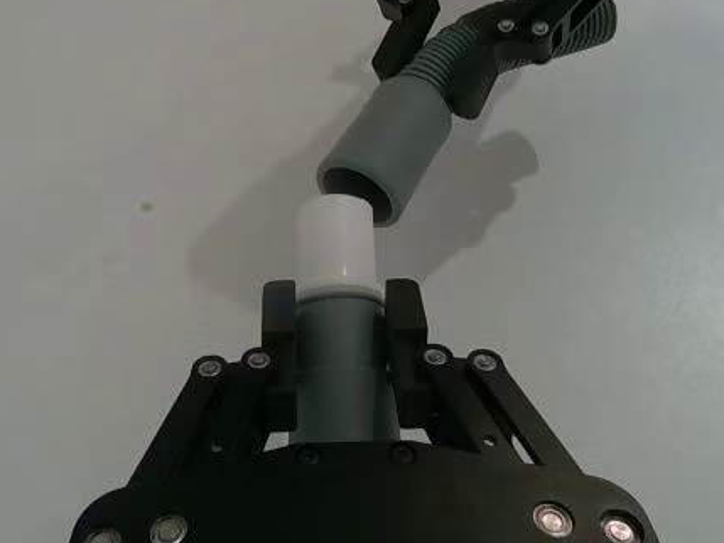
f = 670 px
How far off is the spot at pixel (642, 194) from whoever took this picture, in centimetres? The spot at pixel (642, 194) sits 28.4 cm from the camera.
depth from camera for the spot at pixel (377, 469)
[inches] The z-distance from the camera to the spot at pixel (377, 469) is 4.1 in.
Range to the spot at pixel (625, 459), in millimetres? From the viewpoint of this photo, the spot at pixel (625, 459) is 221 mm away.
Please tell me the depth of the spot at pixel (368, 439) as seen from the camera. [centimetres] The spot at pixel (368, 439) appears at a camera distance of 14.3 cm.
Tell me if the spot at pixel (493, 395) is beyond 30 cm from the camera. Nope.
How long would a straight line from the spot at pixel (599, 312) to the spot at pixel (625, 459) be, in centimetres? The actual distance between the spot at pixel (599, 312) and the spot at pixel (625, 459) is close to 5.5 cm.
